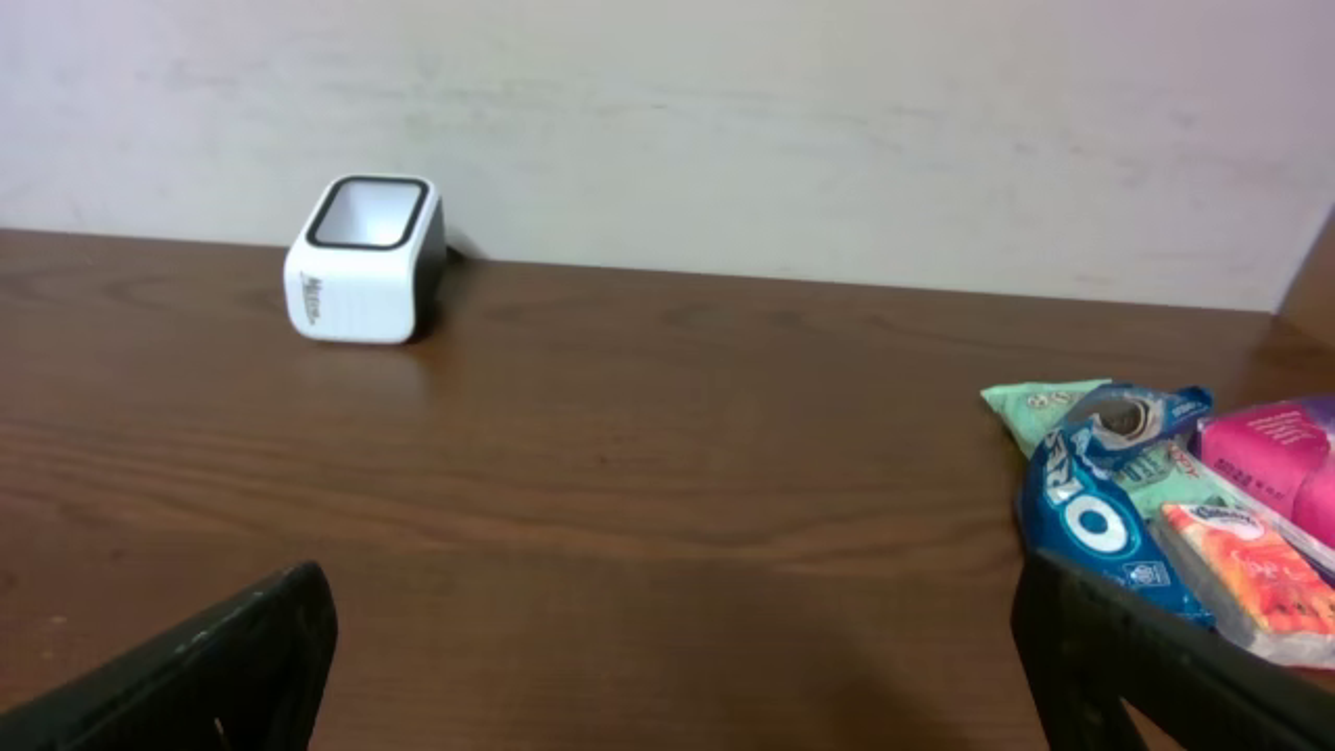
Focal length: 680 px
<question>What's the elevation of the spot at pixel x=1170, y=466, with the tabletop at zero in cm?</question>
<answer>around 3.0 centimeters</answer>
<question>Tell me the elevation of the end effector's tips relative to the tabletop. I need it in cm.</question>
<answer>around 16.4 centimeters</answer>
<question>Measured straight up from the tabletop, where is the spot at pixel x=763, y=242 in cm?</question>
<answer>around 3.3 centimeters</answer>
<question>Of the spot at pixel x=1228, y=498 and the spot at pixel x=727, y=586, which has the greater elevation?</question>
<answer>the spot at pixel x=1228, y=498</answer>
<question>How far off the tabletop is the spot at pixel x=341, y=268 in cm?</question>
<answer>around 5.9 centimeters</answer>
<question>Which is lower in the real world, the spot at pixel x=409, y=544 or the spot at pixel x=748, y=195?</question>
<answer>the spot at pixel x=409, y=544</answer>
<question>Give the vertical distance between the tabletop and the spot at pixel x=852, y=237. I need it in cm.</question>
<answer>around 4.3 centimeters</answer>
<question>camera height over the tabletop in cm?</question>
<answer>around 24.3 centimeters</answer>
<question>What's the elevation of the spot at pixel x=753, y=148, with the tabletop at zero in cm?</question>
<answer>around 11.4 centimeters</answer>
